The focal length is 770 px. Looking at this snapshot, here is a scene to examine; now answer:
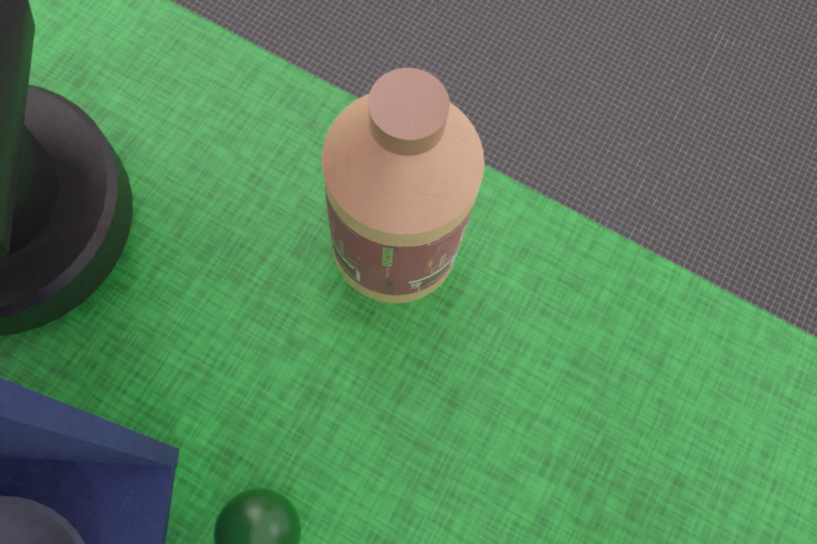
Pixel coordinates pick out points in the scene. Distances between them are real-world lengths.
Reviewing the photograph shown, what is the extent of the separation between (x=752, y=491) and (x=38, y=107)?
0.42 m

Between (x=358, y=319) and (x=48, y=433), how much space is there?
193 mm

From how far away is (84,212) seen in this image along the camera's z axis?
382mm

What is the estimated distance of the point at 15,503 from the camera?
0.34m

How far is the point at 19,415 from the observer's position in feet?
0.68

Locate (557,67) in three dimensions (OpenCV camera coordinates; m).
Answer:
(0.229, -0.314, 1.178)

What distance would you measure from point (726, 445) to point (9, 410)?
1.105 ft

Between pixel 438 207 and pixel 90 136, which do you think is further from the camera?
pixel 90 136

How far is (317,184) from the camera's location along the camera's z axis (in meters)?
0.43

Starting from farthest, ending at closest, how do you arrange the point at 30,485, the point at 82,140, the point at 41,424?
1. the point at 82,140
2. the point at 30,485
3. the point at 41,424

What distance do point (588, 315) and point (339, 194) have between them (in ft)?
0.56

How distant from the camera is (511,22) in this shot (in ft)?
3.94

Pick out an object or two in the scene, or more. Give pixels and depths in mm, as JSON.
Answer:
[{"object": "bottle", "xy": [400, 186], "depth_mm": 301}]

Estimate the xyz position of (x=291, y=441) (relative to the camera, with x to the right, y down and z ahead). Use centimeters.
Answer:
(-5.9, 8.5, 38.6)

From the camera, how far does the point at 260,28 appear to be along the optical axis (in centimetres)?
117.3

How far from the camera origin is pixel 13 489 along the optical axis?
36.4cm

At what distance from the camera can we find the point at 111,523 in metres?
0.36
